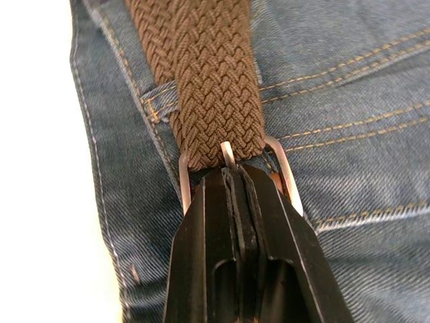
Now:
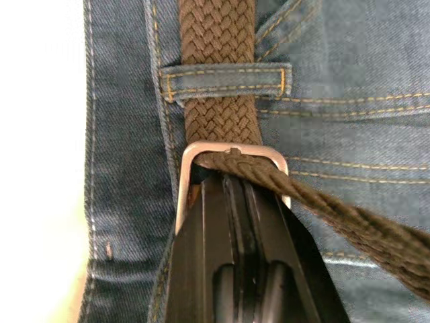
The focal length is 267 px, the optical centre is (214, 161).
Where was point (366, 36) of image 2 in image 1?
[316, 16]
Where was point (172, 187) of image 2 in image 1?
[177, 195]
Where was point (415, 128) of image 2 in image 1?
[395, 75]
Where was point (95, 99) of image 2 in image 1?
[95, 142]
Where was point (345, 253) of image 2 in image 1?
[369, 212]
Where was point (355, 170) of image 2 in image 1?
[349, 129]
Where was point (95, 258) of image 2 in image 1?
[125, 285]
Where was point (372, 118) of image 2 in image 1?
[350, 80]
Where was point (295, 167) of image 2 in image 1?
[288, 145]
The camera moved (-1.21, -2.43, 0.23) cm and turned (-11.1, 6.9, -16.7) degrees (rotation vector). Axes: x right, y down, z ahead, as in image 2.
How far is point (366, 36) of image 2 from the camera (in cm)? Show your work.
Same point in image 1: (316, 16)
Lens distortion: small
With the camera's turn undone = (316, 16) rotated by (11.1, -6.9, 16.7) degrees = (338, -14)
Shift in y = -14 - 36 = -50 px
Pixels from centre = -14 - 161 = -175 px
Depth = (focal length × move down - pixels from centre × move ahead) / shift = (267 × (-2.43) - (-175) × 0.23) / (-50) = (-648.81 - (-40.25)) / (-50) = -608.56 / (-50) = 12.2 cm
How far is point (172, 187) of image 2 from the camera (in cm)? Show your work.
Same point in image 1: (177, 195)
Lens distortion: small
With the camera's turn undone = (177, 195) rotated by (11.1, -6.9, 16.7) degrees = (143, 127)
Shift in y = 127 - 187 = -60 px
Pixels from centre = 127 - 161 = -34 px
Depth = (focal length × move down - pixels from centre × move ahead) / shift = (267 × (-2.43) - (-34) × 0.23) / (-60) = (-648.81 - (-7.82)) / (-60) = -640.99 / (-60) = 10.7 cm
